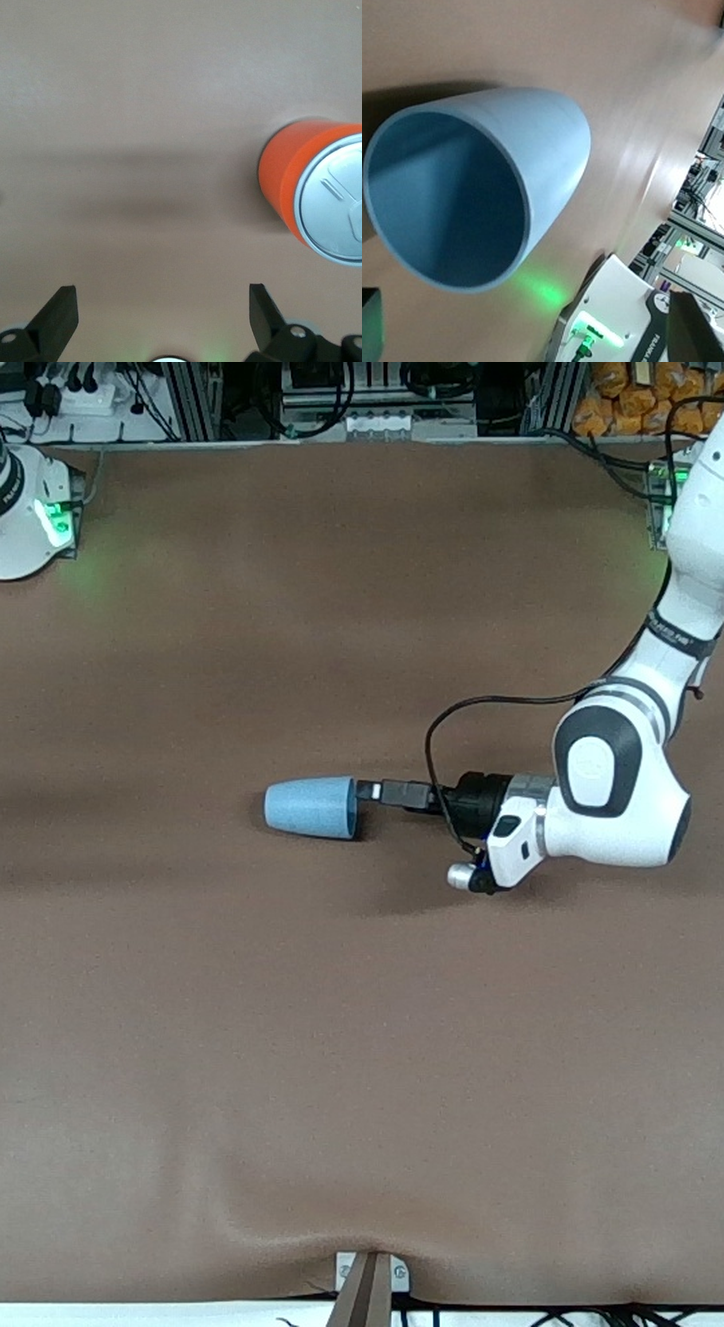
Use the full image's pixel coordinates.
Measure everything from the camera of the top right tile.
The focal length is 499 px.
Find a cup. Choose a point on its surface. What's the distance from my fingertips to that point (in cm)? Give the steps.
Where the fingertips would meet: pixel (526, 320), depth ≈ 16.4 cm
Cup: pixel (514, 158), depth ≈ 18.5 cm
Ahead = object depth - fingertip depth = 18.5 - 16.4 = 2.1 cm
Right of the fingertips ≈ -0.6 cm
Down from the fingertips ≈ -5.3 cm
Straight-line distance = √(ahead² + right² + down²) = √(2.1² + (-0.6)² + (-5.3)²) = 5.7 cm
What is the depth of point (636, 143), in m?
0.65
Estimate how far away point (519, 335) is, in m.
0.56
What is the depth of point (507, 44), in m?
0.26
